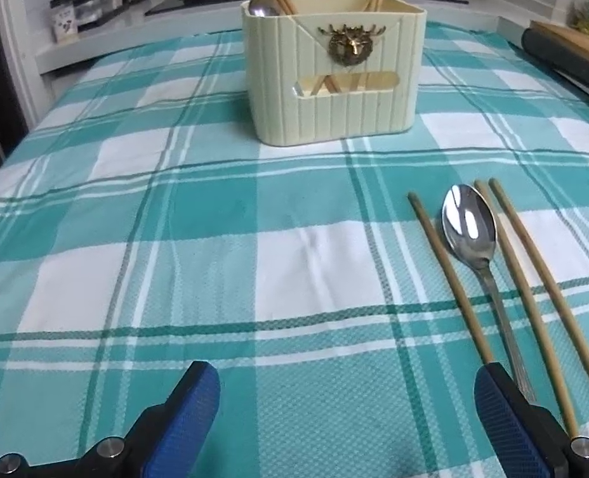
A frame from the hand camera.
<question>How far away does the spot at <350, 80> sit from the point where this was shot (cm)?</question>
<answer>Depth: 31.9 centimetres.</answer>
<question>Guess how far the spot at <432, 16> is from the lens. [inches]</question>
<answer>It's 27.0 inches away.</answer>
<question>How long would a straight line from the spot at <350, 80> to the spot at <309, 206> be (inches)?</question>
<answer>My estimate is 4.9 inches.</answer>
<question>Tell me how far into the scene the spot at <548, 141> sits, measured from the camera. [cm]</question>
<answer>Depth: 35.8 centimetres.</answer>
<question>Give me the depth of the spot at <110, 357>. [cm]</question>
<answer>It's 20.1 centimetres away.</answer>
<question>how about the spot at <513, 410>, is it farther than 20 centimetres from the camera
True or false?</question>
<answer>false</answer>
